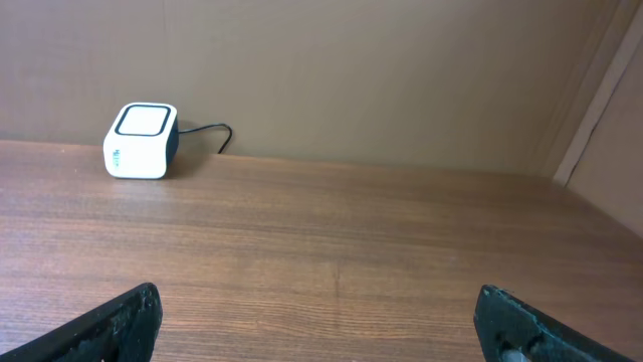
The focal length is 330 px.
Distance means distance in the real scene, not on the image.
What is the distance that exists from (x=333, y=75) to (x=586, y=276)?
47.1 cm

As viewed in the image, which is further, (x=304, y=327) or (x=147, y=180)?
(x=147, y=180)

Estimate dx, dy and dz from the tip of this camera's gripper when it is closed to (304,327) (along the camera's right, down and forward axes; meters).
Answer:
(-0.012, 0.099, 0.202)

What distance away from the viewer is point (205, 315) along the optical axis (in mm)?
297

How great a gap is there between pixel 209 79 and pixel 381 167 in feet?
1.175

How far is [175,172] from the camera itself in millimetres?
538

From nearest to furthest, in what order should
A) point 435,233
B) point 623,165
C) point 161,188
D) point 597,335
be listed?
1. point 597,335
2. point 435,233
3. point 161,188
4. point 623,165

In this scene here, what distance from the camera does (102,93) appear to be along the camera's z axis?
1.908ft

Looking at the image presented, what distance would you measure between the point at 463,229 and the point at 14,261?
54.1cm

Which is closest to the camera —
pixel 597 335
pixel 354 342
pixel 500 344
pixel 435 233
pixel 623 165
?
pixel 500 344

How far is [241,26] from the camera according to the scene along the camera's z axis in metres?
0.543

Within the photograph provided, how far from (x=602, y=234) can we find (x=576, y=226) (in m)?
0.034

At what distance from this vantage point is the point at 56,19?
528mm

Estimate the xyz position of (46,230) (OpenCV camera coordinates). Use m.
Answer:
(-0.319, 0.060, 0.379)

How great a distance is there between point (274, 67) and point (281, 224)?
0.293 meters

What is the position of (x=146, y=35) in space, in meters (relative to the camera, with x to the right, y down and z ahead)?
(-0.290, -0.243, 0.544)

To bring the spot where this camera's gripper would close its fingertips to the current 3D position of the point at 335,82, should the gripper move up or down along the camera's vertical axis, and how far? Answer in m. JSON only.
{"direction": "up", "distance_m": 0.210}

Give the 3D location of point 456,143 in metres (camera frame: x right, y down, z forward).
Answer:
(0.275, -0.073, 0.646)

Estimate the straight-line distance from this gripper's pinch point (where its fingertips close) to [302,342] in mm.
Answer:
216

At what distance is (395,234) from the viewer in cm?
44.3

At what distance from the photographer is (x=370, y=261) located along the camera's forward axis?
1.267ft

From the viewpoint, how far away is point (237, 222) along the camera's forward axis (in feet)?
1.412

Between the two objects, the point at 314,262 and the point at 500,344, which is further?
the point at 314,262

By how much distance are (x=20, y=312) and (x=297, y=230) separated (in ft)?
0.914

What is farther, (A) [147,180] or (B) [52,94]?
(B) [52,94]

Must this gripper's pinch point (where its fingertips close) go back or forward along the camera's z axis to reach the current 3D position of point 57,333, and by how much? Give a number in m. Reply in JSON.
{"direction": "back", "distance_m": 0.031}

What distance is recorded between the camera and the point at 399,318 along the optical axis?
31.7 centimetres
